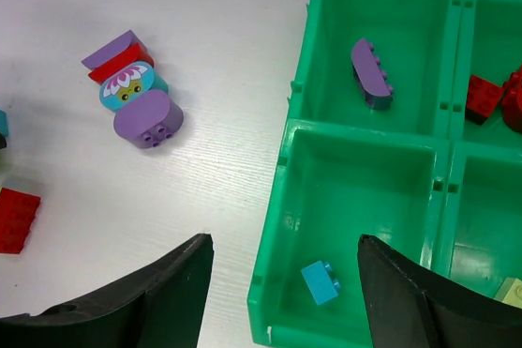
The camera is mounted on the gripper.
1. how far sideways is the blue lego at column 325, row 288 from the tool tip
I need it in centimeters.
right: 3.4 centimeters
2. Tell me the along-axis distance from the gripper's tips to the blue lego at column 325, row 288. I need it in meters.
~0.054 meters
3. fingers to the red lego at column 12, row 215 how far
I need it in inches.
~13.6 inches
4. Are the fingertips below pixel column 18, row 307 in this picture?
no
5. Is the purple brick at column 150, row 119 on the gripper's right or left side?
left
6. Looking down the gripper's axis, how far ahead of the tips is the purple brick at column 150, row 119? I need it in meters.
~0.204 meters
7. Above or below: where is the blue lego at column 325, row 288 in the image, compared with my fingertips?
below
